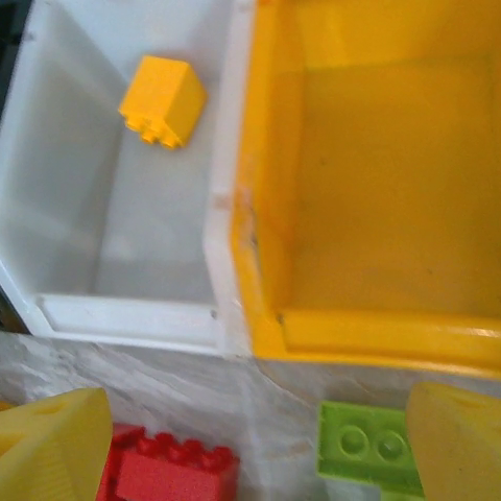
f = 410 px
Of the white bin seen at (127, 313) and the orange bin seen at (388, 210), which is farther away from the fingertips on the gripper? orange bin
What should the robot do to move the orange bin seen at (388, 210) to where the red brick seen at (169, 475) is? Give the distances along the camera's left/right, up/down and forward/back. In metres, please. Roughly is fine. Count right and up and forward as positive. [-0.11, -0.12, -0.03]
which way should the lime green brick seen at (367, 445) move sideways to be horizontally centered in the image? one word please. left
vertically in the picture, does the lime green brick seen at (367, 445) go down or up to reach the orange bin seen at (388, 210)? up
Is 0.11 m forward too short, in the sense that the gripper's fingertips would stop short of the lime green brick seen at (367, 445)? no
